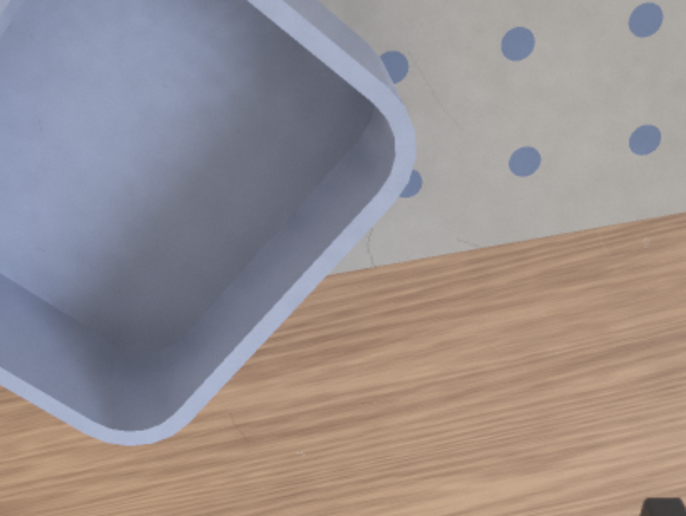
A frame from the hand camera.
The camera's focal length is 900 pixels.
Of the tray near (127, 165) and point (539, 335), the lower depth value goes to the tray near (127, 165).
Point (288, 213) sits 10.5 inches from the camera.
In the depth comparison of point (231, 200) and point (608, 469), the closer one is point (231, 200).
The camera sees point (111, 116) at a depth of 9.8 inches.
